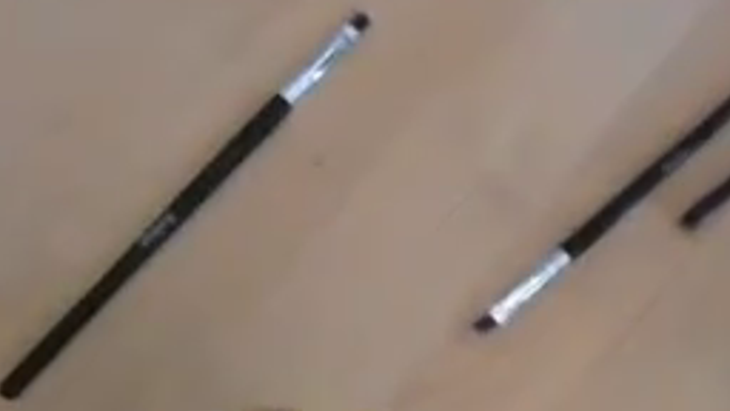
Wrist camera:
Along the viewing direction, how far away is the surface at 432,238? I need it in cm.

26.7 cm

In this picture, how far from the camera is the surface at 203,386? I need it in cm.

24.2 cm

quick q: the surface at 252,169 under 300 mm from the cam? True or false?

true

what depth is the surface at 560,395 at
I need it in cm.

26.9 cm

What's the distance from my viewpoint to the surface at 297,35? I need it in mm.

266 mm

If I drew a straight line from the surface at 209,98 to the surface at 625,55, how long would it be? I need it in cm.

13.3 cm

